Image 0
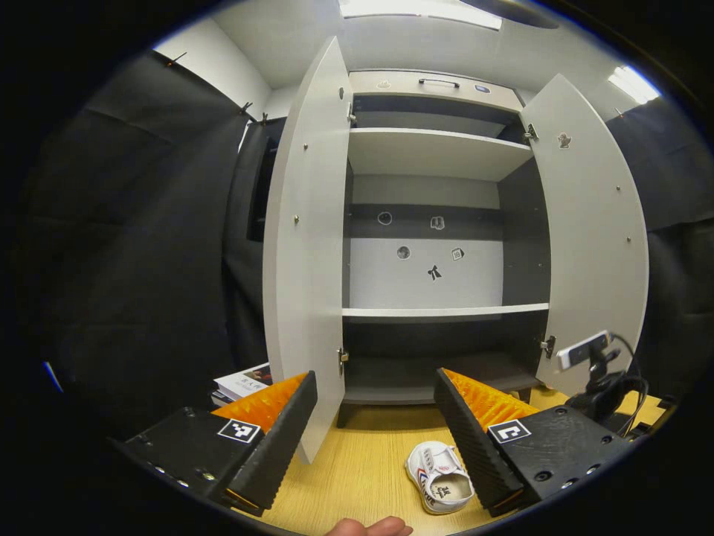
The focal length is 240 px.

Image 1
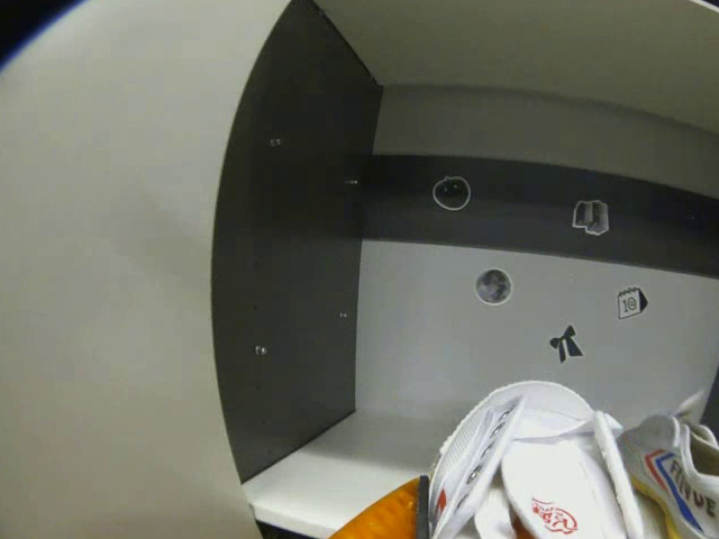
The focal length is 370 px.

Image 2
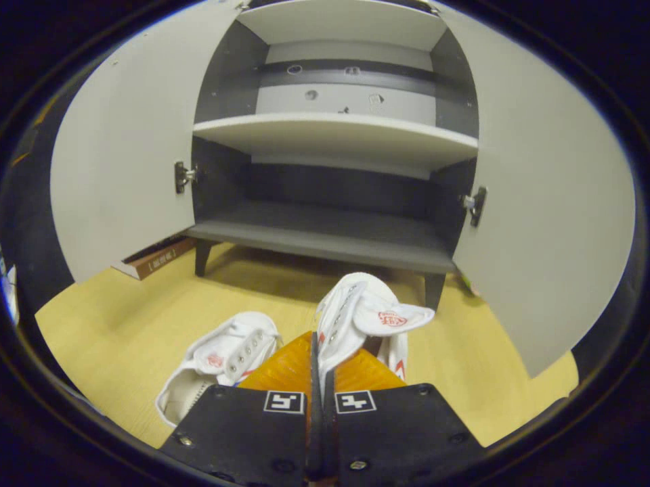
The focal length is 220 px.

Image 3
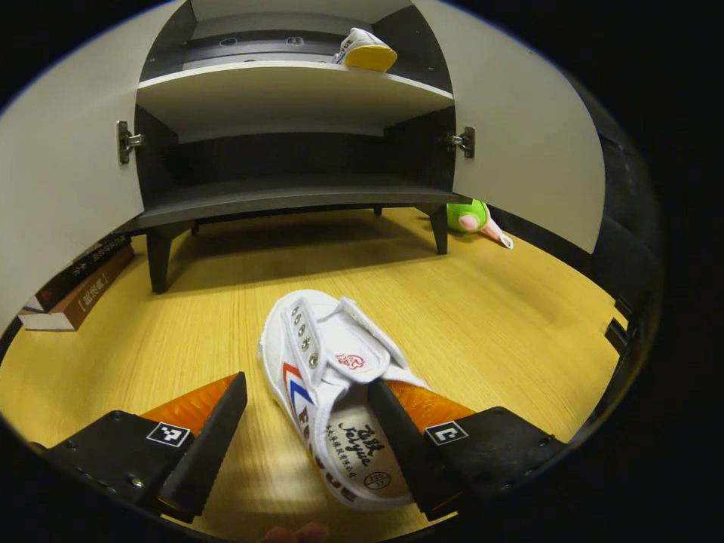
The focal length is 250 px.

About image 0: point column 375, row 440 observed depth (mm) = 348
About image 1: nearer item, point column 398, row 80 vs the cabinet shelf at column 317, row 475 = cabinet shelf at column 317, row 475
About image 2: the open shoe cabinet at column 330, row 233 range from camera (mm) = 357
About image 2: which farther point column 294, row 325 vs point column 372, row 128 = point column 294, row 325
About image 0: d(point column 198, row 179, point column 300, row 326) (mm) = 844
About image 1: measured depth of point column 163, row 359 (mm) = 135
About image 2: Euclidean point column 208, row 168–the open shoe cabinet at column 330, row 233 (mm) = 284
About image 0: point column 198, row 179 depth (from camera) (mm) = 692
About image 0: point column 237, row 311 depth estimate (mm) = 878
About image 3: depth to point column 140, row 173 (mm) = 153
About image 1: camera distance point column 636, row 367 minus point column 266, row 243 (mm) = 76
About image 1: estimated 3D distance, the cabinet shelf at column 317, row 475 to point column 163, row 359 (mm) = 164
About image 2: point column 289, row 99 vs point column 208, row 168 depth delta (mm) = 112
